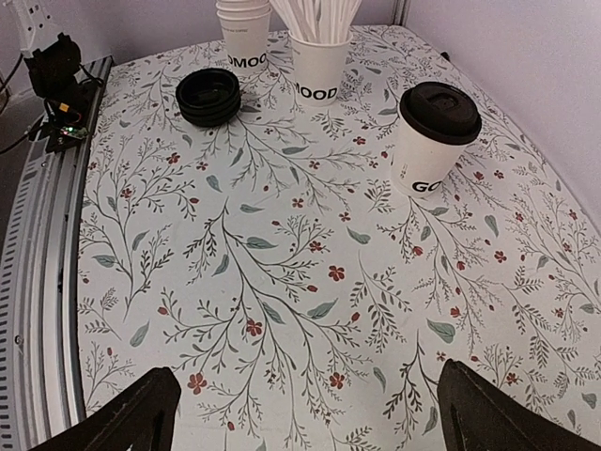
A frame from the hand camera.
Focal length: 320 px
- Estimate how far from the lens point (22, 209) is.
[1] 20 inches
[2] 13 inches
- 2
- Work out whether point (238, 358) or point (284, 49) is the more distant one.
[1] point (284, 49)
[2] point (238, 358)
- 1
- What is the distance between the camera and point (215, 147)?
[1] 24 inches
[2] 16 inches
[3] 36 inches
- 2
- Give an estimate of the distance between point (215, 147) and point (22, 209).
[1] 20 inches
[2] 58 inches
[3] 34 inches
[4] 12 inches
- 4
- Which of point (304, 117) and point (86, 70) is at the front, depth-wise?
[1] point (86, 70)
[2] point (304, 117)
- 2
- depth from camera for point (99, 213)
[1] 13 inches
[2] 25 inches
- 1
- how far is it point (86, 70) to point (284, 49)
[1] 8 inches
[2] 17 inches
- 2
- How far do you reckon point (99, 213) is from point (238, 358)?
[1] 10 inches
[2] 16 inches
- 1
